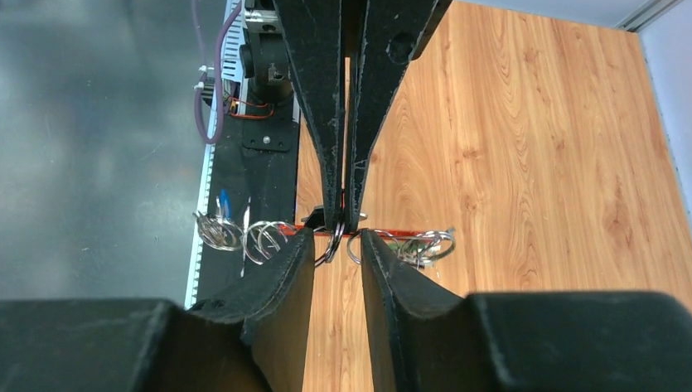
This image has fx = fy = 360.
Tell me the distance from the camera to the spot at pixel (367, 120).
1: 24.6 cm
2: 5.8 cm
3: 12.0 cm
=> 3
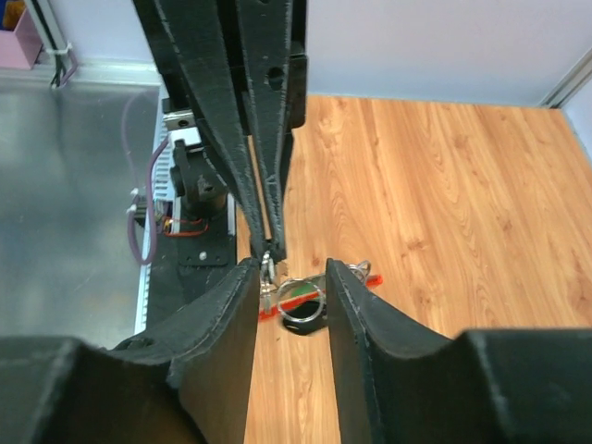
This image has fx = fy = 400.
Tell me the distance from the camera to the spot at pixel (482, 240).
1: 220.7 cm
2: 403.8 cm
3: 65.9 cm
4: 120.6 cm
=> 3
